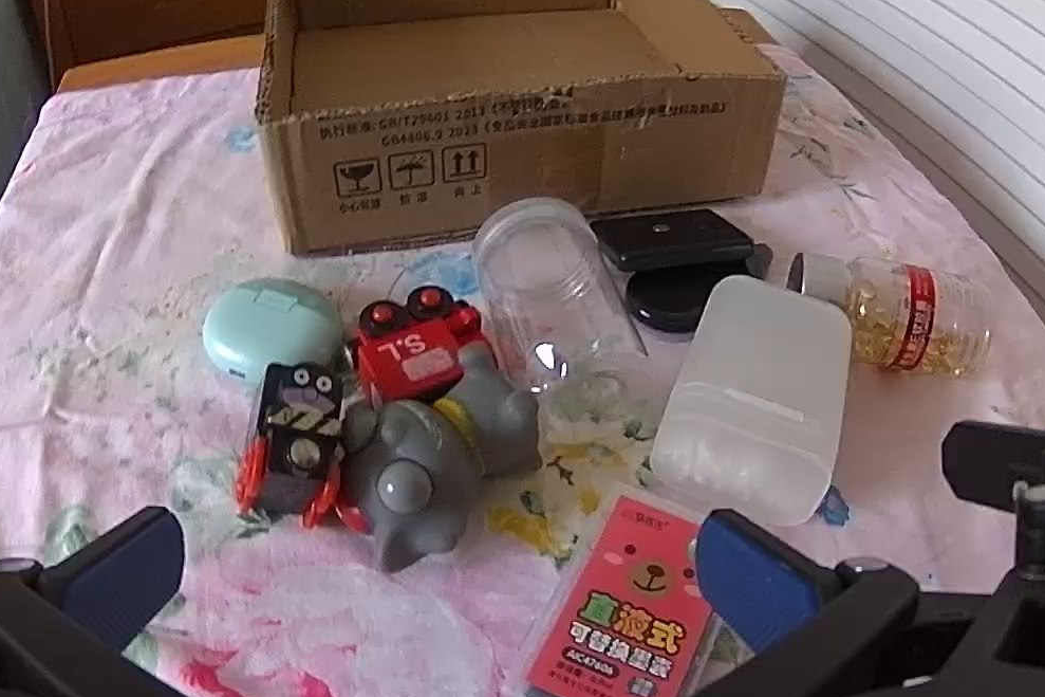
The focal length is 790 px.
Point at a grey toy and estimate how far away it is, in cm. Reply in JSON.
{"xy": [417, 460], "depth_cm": 25.0}
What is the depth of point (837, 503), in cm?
27.2
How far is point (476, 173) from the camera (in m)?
0.360
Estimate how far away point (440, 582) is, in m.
0.260
